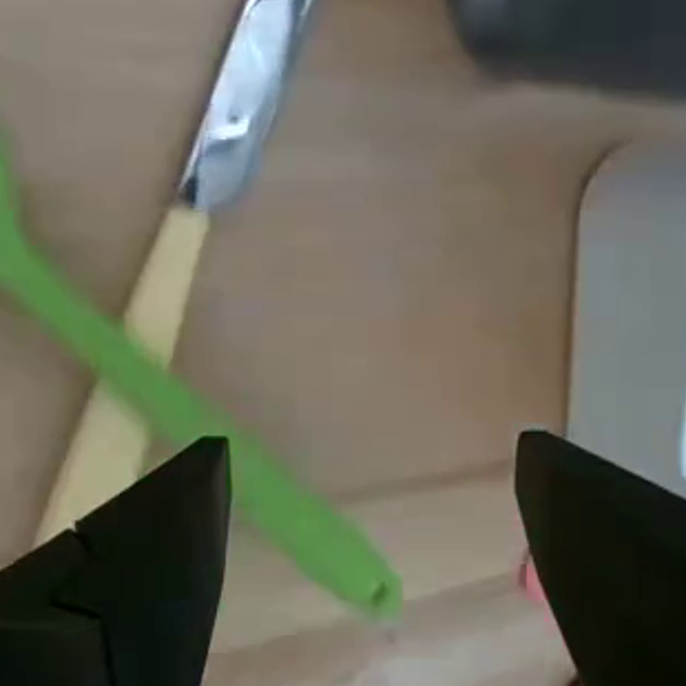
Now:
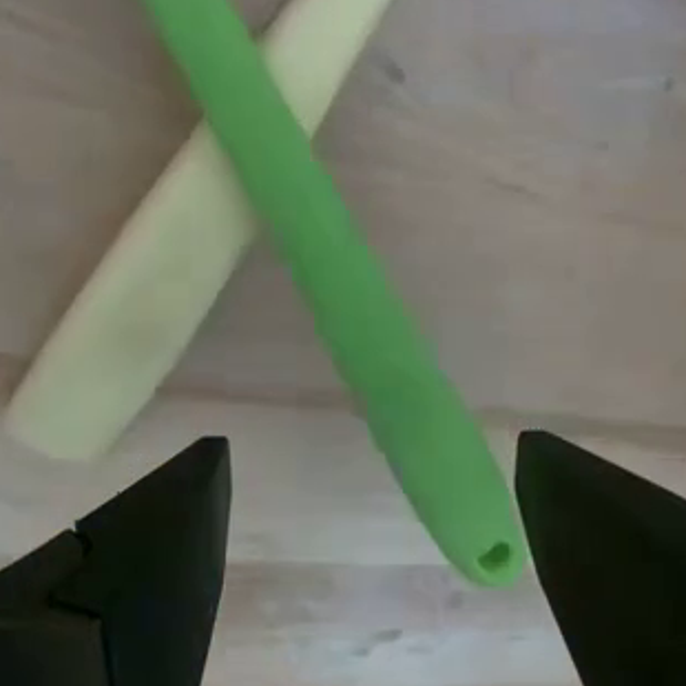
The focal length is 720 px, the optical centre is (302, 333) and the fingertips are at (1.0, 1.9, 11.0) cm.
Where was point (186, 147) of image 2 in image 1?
[94, 396]
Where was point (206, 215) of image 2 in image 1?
[122, 434]
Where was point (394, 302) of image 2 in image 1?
[244, 450]
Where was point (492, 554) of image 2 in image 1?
[377, 593]
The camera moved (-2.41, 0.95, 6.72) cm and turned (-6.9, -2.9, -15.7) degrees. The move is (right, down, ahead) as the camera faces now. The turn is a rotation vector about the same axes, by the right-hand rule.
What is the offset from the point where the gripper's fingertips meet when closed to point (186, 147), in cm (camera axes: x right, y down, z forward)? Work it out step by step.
Same point in image 1: (94, 396)
Lens distortion: small
Without the rotation = (94, 396) rotated by (6.9, 2.9, 15.7) degrees = (135, 257)
Shift in y = 257 - 147 = 110 px
Pixels from centre = 257 - 333 = -76 px
Depth = (focal length × move down - pixels from centre × move ahead) / shift = (720 × 0.95 - (-76) × 6.72) / 110 = (684 - (-510.72)) / 110 = 1194.72 / 110 = 10.9 cm
Right of the camera = (x - centre x) × depth / focal length = (186 - 302) × 10.9 / 720 = -1.8 cm
Down from the camera = (y - centre y) × depth / focal length = (147 - 333) × 10.9 / 720 = -2.8 cm
Offset = (right, down, depth) - fingertips = (-1.8, -2.8, 10.9) - (1.0, 1.9, 11.0) = (-2.8, -4.7, -0.1) cm
Would closing now pinch that exact spot? no
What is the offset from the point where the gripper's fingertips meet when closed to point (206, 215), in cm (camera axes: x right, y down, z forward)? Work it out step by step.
Same point in image 1: (122, 434)
Lens distortion: small
Without the rotation = (122, 434) rotated by (6.9, 2.9, 15.7) degrees = (152, 301)
Shift in y = 301 - 215 = 86 px
Pixels from centre = 301 - 333 = -32 px
Depth = (focal length × move down - pixels from centre × move ahead) / shift = (720 × 0.95 - (-32) × 6.72) / 86 = (684 - (-215.04)) / 86 = 899.04 / 86 = 10.5 cm
Right of the camera = (x - centre x) × depth / focal length = (206 - 302) × 10.5 / 720 = -1.4 cm
Down from the camera = (y - centre y) × depth / focal length = (215 - 333) × 10.5 / 720 = -1.7 cm
Offset = (right, down, depth) - fingertips = (-1.4, -1.7, 10.5) - (1.0, 1.9, 11.0) = (-2.4, -3.6, -0.5) cm
Would closing now pinch that exact spot? no
